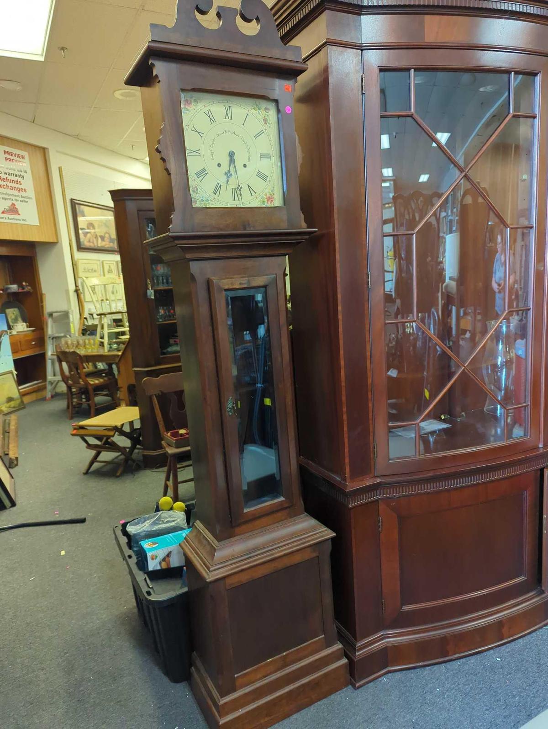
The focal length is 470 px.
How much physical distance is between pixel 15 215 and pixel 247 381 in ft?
18.6

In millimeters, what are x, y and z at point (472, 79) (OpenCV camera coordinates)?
(691, -990, 1619)

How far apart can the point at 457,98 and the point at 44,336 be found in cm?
639

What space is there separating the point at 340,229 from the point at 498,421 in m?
0.99

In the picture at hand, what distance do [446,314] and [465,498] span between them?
0.70 meters

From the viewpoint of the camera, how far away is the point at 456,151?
1.66 metres

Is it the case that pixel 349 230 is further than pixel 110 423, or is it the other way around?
pixel 110 423

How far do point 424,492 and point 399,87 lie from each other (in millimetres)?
1398

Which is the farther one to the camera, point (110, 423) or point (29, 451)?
point (29, 451)

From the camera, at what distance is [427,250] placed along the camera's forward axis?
1731 mm

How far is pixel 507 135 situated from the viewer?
1707 mm

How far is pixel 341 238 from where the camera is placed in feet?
5.00

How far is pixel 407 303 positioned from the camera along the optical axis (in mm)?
1684

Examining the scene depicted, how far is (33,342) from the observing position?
656 cm

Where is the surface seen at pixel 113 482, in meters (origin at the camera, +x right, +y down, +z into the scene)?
(-1.28, 0.94, 3.70)

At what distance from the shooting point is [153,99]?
1342mm

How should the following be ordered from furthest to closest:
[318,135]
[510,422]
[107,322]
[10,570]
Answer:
[107,322], [10,570], [510,422], [318,135]

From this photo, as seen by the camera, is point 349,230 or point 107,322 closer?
point 349,230

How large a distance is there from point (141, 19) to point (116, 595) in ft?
13.3

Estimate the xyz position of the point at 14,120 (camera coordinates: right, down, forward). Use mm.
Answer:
(-3138, -2947, 5641)

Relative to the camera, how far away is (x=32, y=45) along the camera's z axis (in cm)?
412

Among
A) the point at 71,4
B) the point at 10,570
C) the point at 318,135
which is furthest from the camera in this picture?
the point at 71,4

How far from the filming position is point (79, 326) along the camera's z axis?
256 inches
